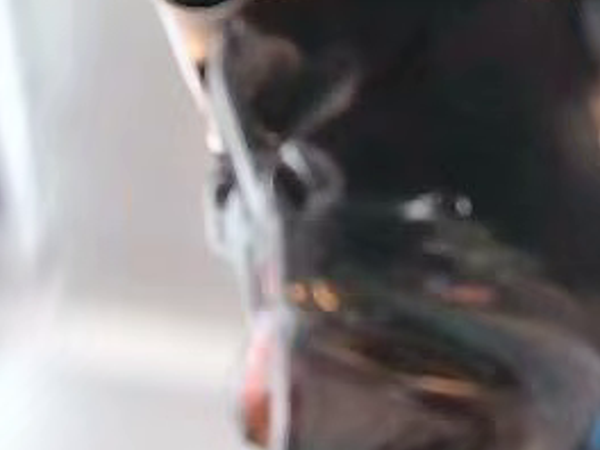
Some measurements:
[INFO] more remote of the spot at pixel [435, 101] and the spot at pixel [85, 96]: The spot at pixel [85, 96]
[INFO] the spot at pixel [517, 203] distance from the spot at pixel [230, 196]: 37 mm
[INFO] estimated depth of the spot at pixel [560, 148]: 80 mm
